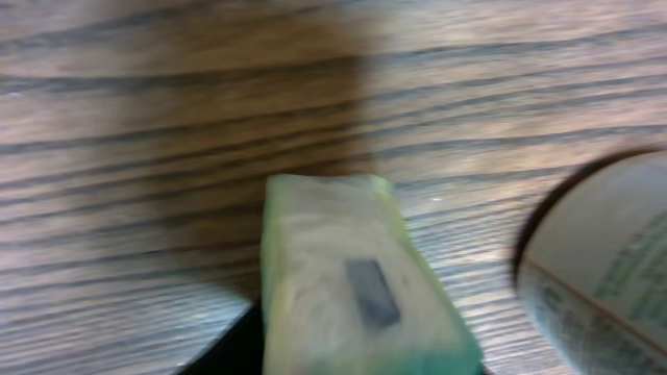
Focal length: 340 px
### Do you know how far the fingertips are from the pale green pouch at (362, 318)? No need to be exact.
4 centimetres

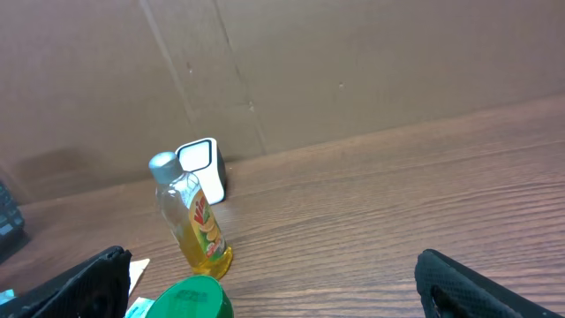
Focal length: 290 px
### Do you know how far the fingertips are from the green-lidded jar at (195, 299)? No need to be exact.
17 centimetres

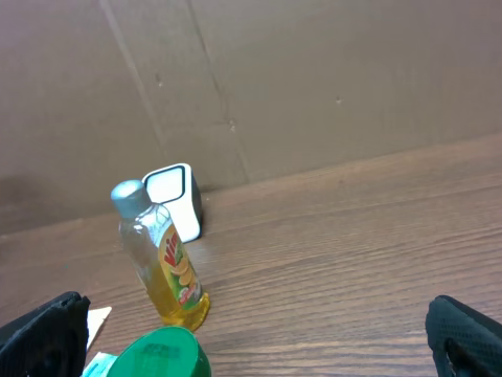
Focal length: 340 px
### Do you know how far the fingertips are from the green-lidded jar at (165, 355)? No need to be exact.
17 centimetres

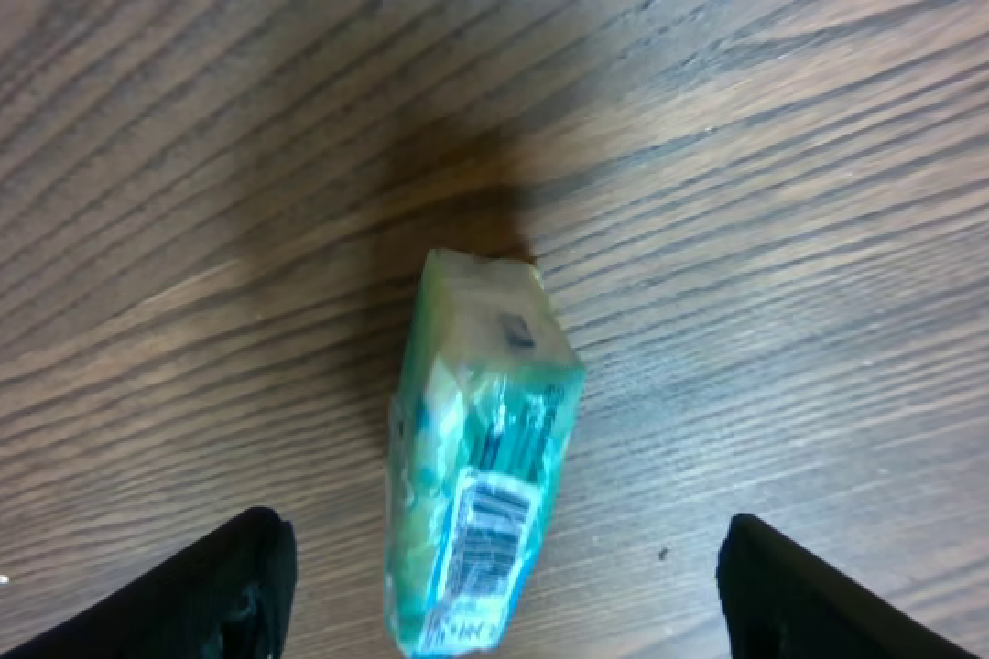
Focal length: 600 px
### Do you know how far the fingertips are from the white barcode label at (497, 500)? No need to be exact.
1 centimetre

